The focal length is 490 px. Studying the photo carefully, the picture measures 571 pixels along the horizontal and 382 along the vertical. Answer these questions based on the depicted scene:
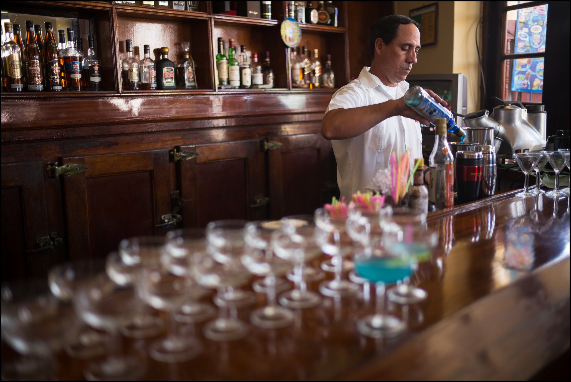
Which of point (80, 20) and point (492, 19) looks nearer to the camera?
point (80, 20)

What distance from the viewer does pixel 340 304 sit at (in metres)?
1.01

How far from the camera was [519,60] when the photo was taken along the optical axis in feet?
11.5

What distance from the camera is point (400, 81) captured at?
2.40 metres

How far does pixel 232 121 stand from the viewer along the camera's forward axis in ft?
9.96

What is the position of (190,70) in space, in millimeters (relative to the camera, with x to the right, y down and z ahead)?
(-571, -725, 2963)

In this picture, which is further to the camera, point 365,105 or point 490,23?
point 490,23

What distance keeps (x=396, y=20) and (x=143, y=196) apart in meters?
1.60

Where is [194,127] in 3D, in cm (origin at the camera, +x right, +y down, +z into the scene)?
(-53, -37, 288)

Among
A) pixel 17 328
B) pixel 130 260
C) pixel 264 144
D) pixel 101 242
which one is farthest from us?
pixel 264 144

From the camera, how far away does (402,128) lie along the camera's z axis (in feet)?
7.72

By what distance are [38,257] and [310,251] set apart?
1.83m

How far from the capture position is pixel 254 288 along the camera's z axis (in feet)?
3.58

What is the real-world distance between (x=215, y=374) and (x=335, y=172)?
2.97 metres

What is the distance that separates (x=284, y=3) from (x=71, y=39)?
142 centimetres

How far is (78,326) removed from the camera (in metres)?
0.85

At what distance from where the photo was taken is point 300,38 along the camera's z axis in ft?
10.8

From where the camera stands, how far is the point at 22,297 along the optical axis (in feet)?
2.95

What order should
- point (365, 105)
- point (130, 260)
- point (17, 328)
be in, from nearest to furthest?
point (17, 328) < point (130, 260) < point (365, 105)

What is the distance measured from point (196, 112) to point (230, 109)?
24cm

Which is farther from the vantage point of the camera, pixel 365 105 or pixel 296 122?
pixel 296 122

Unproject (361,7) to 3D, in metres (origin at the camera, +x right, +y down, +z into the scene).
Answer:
(0.60, -1.46, 3.92)

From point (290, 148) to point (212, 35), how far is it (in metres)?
0.89
